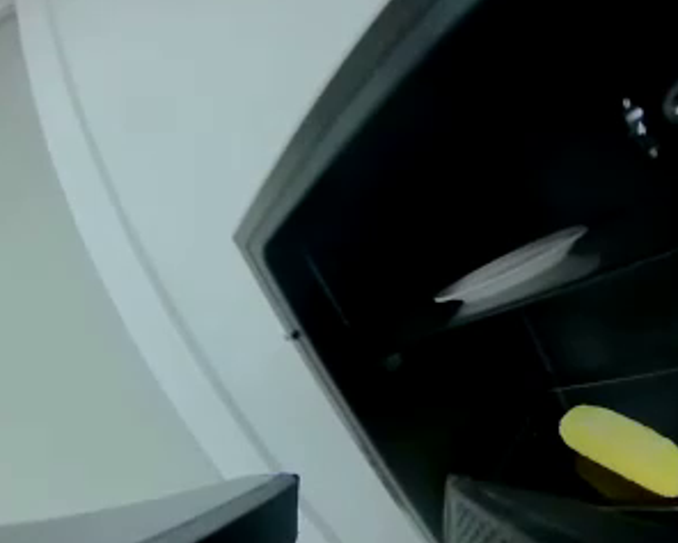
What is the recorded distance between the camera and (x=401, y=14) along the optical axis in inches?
5.25

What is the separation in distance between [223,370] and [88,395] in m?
0.346

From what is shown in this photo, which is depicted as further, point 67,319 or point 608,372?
point 67,319

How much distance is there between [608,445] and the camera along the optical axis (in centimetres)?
24.2

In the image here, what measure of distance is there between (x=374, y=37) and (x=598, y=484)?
427 millimetres

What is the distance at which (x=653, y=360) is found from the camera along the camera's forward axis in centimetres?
31.9

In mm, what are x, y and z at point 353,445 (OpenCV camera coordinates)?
(26, 374, 689)

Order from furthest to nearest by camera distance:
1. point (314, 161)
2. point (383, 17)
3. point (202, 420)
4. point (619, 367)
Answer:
1. point (202, 420)
2. point (619, 367)
3. point (314, 161)
4. point (383, 17)

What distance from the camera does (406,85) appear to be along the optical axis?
0.151 metres

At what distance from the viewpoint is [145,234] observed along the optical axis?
2.296ft

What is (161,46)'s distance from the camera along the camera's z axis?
77.3cm

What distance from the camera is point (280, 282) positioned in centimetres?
30.5

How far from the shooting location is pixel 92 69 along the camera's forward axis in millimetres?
746

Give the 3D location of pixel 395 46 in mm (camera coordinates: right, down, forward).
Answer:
(23, -101, 142)

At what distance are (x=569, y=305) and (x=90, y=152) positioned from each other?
3.223ft

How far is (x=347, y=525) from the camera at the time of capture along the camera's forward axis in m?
0.654

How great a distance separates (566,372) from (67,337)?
985mm

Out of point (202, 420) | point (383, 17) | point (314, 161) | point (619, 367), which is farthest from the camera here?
point (202, 420)

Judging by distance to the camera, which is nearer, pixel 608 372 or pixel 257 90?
pixel 608 372

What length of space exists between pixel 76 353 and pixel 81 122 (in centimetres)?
53.5

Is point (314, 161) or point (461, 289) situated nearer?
point (314, 161)

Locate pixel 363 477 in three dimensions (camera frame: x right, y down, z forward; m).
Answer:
(0.045, 0.451, 0.680)

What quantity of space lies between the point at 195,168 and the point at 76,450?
0.700m
